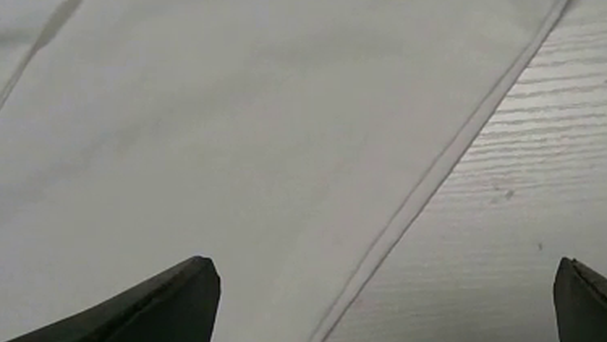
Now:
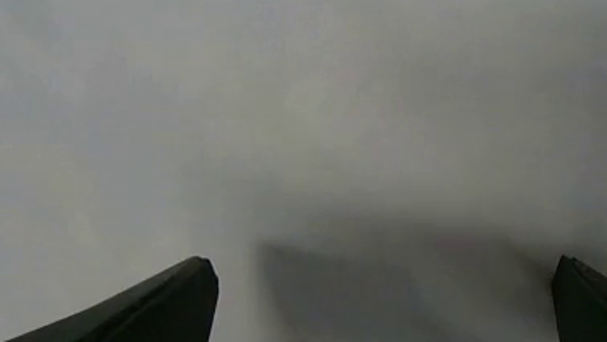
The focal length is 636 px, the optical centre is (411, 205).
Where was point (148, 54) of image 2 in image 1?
[182, 236]
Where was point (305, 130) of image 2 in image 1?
[276, 260]
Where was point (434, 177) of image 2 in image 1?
[352, 271]
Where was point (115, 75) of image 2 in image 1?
[163, 252]
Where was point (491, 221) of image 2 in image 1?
[387, 289]
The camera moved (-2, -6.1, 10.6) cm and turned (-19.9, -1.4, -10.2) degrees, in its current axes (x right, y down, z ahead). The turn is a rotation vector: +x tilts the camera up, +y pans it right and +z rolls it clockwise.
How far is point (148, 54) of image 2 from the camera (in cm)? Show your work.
In image 1: (182, 236)
Lens distortion: small
With the camera's turn undone = (182, 236) rotated by (19.9, 1.4, 10.2) degrees = (206, -32)
Parallax in y = -32 − 54 = -86 px
Pixels from centre = -32 − 205 = -237 px
Depth = (focal length × move down − pixels from centre × move ahead) / parallax = (636 × (-6.1) − (-237) × 10.6) / (-86) = (-3879.6 − (-2512.2)) / (-86) = -1367.4 / (-86) = 15.9 cm
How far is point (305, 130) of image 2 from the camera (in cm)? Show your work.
In image 1: (276, 260)
Lens distortion: small
With the camera's turn undone = (276, 260) rotated by (19.9, 1.4, 10.2) degrees = (300, 12)
Parallax in y = 12 − 130 = -118 px
Pixels from centre = 12 − 205 = -193 px
Depth = (focal length × move down − pixels from centre × move ahead) / parallax = (636 × (-6.1) − (-193) × 10.6) / (-118) = (-3879.6 − (-2045.8)) / (-118) = -1833.8 / (-118) = 15.5 cm
